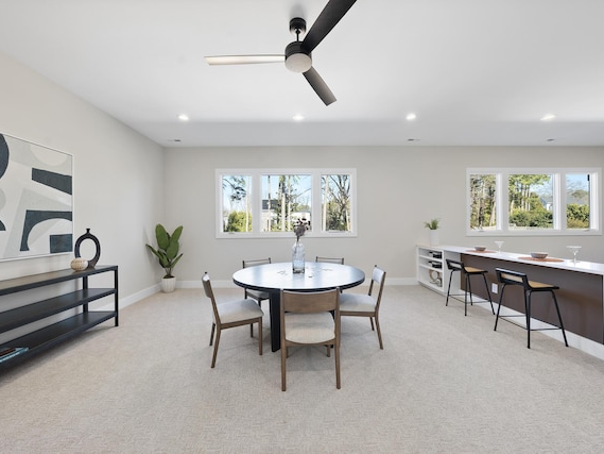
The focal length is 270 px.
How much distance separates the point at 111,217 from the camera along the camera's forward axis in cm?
395

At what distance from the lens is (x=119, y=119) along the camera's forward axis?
4.06 metres

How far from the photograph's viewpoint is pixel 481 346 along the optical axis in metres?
2.77

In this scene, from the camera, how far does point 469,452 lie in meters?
1.50

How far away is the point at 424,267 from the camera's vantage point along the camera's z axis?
17.3 feet

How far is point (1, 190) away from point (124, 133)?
2.09 meters

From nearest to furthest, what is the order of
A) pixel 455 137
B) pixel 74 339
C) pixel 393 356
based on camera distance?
pixel 393 356 → pixel 74 339 → pixel 455 137

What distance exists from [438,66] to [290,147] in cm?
325

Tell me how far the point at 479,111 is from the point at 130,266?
18.6 ft

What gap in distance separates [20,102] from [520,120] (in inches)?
244

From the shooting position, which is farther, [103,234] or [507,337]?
[103,234]

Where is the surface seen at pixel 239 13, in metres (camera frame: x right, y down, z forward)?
(-0.45, -1.55, 1.99)

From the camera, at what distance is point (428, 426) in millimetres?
1684

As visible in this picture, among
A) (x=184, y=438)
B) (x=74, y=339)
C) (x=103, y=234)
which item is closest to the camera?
(x=184, y=438)

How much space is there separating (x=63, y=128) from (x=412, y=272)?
589 cm

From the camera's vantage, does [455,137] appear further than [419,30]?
Yes

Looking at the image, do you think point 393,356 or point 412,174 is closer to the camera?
point 393,356

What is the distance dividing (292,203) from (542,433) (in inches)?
182

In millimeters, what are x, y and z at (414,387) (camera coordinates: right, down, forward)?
(853, 1214, 2074)

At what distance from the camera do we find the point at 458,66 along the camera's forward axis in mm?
2674

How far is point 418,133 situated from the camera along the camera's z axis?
15.6ft

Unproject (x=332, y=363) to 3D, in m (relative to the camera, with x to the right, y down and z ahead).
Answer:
(0.27, 1.21, 2.43)

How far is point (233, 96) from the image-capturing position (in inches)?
128
